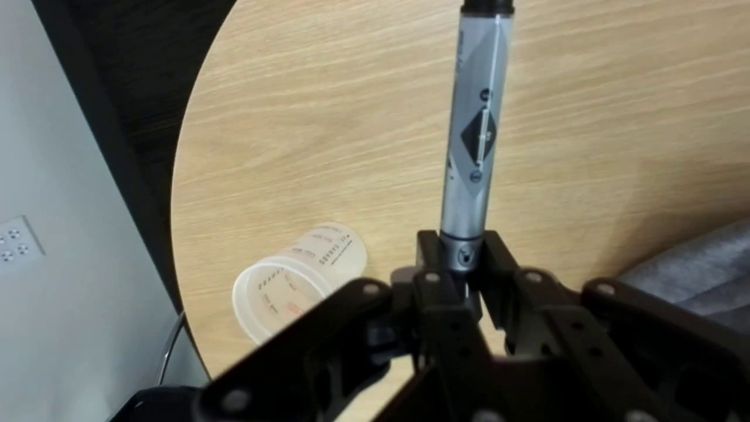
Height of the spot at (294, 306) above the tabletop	5.6 cm
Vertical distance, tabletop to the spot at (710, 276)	4.2 cm
